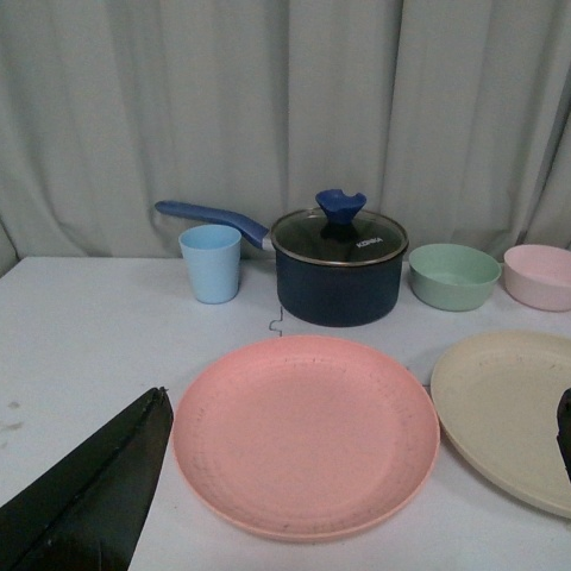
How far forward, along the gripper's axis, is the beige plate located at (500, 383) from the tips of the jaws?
0.291 m along the approach axis.
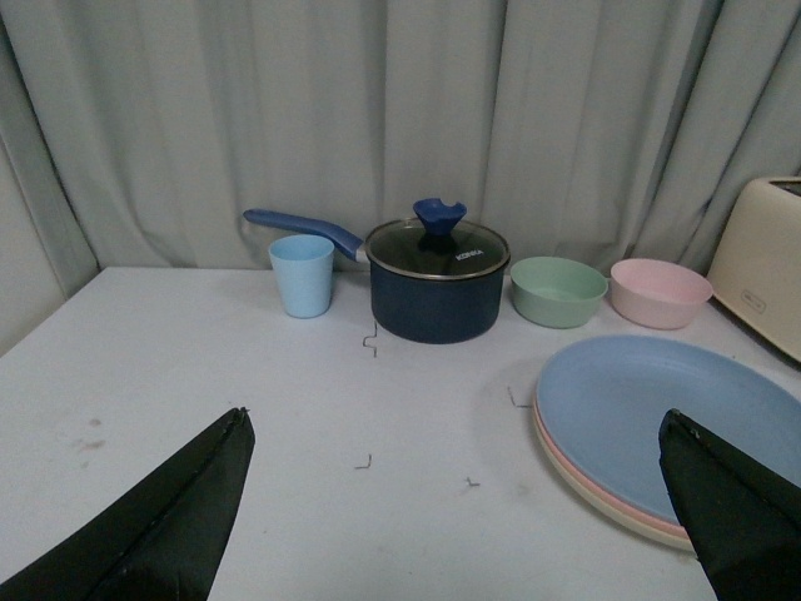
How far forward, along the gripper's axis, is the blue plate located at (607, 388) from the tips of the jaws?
0.304 m along the approach axis.
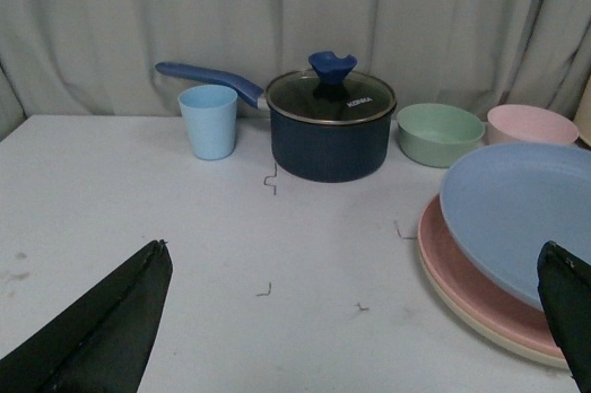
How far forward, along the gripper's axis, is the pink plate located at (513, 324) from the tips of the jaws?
0.161 m along the approach axis.
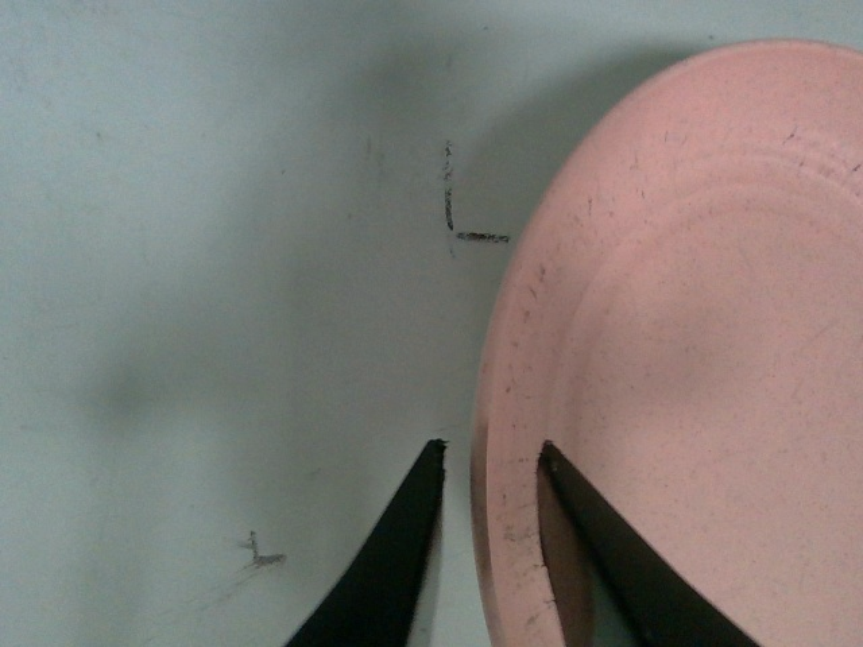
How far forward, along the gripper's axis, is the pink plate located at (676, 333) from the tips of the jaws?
0.053 m along the approach axis.
